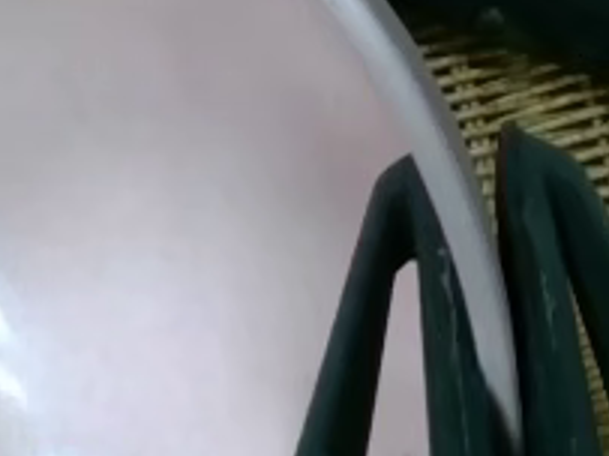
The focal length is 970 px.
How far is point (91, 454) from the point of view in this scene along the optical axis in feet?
0.550

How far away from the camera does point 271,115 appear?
5.59 inches

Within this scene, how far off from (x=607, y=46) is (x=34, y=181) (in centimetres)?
13.4

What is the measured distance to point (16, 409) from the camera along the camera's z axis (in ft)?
0.561

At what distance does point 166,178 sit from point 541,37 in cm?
11.3

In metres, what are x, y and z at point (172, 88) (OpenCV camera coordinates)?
(-0.020, -0.021, 0.150)

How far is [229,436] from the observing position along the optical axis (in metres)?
0.159

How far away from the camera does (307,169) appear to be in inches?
5.56

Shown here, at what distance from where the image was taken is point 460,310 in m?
0.093

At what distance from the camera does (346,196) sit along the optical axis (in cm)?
13.7

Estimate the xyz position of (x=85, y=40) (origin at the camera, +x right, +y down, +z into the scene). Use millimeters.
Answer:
(-33, -29, 153)

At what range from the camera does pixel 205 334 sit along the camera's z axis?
15.9 centimetres

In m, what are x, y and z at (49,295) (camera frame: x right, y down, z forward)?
(-0.042, 0.011, 0.168)

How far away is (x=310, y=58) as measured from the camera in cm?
13.2

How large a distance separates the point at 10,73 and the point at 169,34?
0.101 feet
